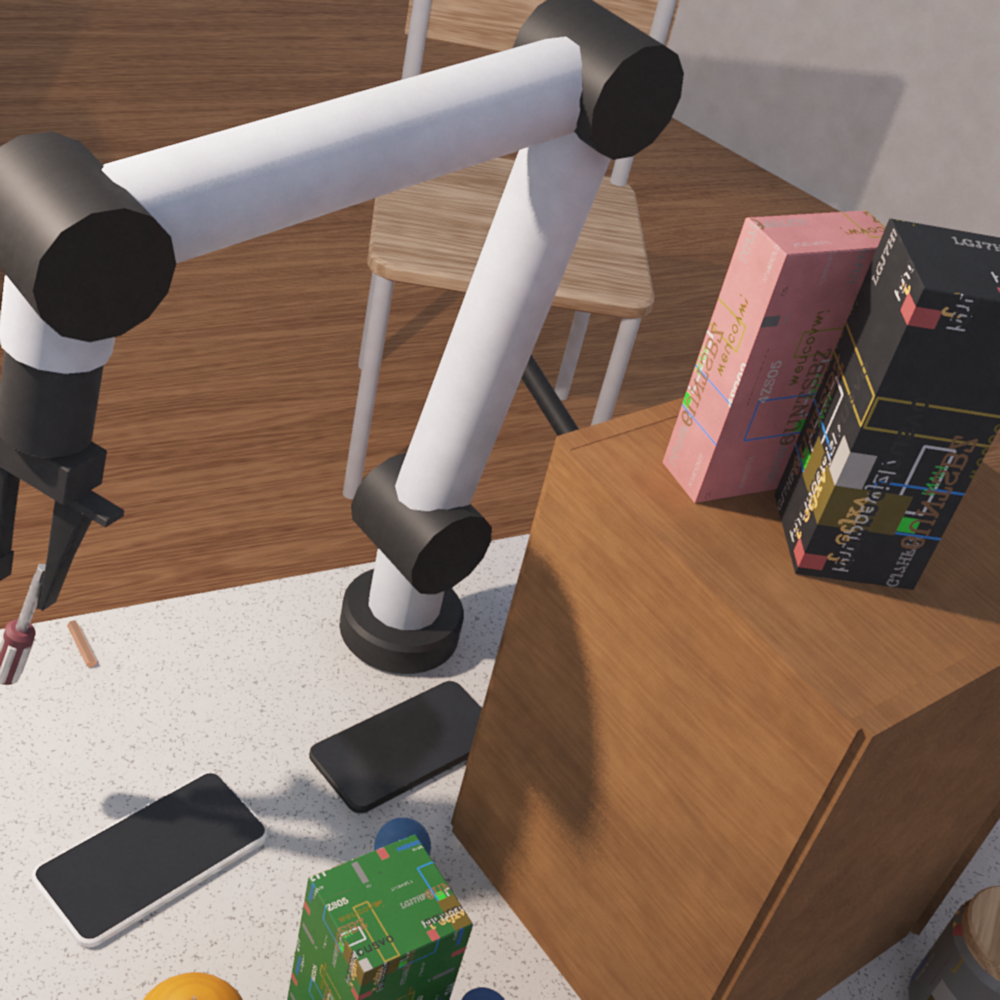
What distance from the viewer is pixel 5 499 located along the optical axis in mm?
864

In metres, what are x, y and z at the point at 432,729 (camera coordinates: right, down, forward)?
(-0.056, 0.190, 1.131)

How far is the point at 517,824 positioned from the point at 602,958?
109mm

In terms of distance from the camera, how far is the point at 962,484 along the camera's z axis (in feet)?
2.40

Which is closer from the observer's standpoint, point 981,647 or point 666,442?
point 981,647

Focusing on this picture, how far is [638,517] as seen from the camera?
785 mm

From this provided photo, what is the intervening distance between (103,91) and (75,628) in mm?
2448

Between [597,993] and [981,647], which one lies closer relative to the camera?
[981,647]

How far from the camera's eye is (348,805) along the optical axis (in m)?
1.06

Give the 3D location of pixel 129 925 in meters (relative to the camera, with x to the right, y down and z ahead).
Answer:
(-0.258, 0.297, 0.952)

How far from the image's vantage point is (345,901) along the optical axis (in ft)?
2.56

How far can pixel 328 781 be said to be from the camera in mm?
1076

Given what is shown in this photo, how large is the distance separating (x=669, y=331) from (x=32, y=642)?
214.8cm

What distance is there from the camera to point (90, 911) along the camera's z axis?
0.95 metres

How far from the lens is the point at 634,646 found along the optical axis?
32.14 inches

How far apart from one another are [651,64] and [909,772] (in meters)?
0.48

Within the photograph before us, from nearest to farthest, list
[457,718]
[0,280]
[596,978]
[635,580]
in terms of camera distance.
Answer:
1. [635,580]
2. [596,978]
3. [457,718]
4. [0,280]
